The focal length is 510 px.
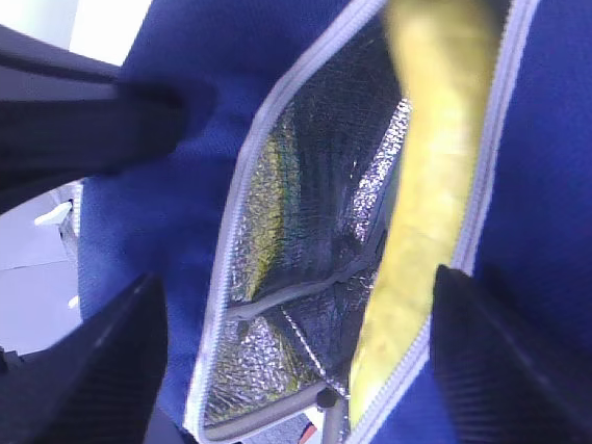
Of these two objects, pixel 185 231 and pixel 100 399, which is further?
pixel 185 231

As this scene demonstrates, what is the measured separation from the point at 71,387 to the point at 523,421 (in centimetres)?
6.7

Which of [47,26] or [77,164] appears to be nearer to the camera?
[77,164]

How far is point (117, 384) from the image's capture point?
0.308 ft

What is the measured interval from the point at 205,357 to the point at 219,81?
0.10 metres

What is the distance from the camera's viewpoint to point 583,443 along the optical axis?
62 millimetres

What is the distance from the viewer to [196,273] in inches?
7.47

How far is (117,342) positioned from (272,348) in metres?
0.19

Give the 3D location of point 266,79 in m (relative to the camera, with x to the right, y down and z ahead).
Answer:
(-0.009, -0.046, 0.162)

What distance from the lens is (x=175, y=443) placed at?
0.52m

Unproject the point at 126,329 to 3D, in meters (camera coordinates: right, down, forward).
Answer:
(-0.031, 0.020, 0.097)

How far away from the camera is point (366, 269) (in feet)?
1.07

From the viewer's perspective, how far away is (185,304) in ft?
0.62

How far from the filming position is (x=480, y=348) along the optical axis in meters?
0.09

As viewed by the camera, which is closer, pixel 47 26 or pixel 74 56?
pixel 74 56

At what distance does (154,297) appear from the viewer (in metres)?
0.11

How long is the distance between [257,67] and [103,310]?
9.0 cm

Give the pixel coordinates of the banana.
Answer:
[426,179]
